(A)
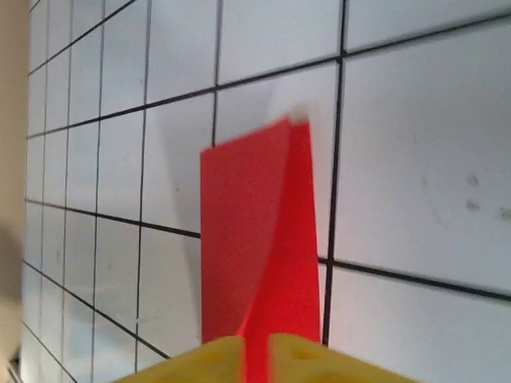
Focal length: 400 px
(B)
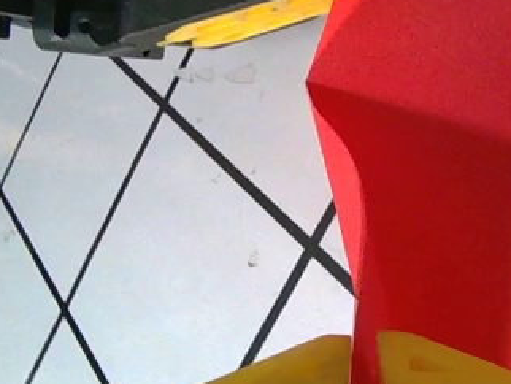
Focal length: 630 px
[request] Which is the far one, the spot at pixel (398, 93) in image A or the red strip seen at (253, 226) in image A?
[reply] The red strip seen at (253, 226) in image A
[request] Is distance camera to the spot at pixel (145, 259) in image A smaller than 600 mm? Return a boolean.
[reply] True
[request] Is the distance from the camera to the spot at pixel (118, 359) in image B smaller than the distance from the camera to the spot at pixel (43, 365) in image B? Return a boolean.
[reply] True
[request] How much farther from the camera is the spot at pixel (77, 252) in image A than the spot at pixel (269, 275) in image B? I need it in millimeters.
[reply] 252 mm
